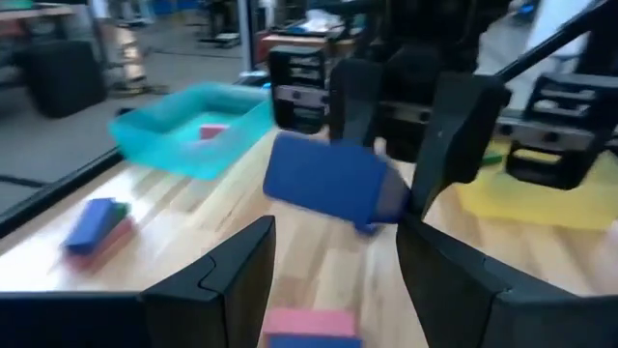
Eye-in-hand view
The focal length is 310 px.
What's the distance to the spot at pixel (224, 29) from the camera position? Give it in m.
roughly 5.518 m
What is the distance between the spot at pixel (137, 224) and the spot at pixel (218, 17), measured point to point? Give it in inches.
roughly 233.5 in
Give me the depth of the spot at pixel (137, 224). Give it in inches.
roughly 14.8 in
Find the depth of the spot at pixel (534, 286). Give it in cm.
roughly 6.2 cm
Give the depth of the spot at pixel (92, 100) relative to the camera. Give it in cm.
roughly 311.8 cm
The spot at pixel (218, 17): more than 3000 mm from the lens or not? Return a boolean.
true
